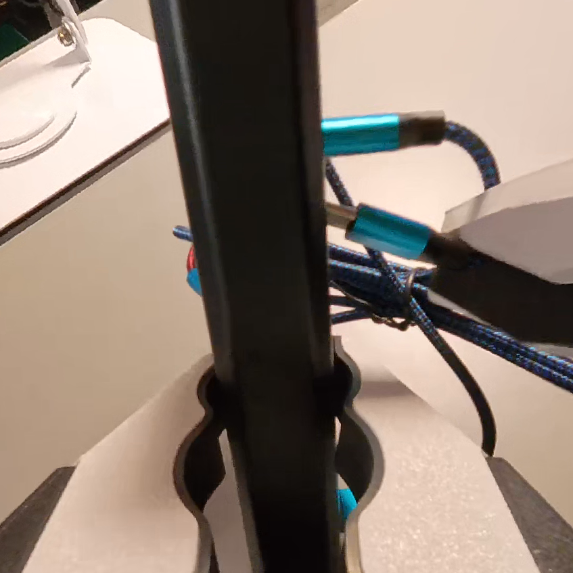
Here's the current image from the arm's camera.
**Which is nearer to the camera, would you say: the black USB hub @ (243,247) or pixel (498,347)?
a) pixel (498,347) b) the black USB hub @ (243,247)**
b) the black USB hub @ (243,247)

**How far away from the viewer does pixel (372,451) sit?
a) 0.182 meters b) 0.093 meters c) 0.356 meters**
b) 0.093 meters

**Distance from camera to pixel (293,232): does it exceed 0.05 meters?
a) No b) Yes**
b) Yes

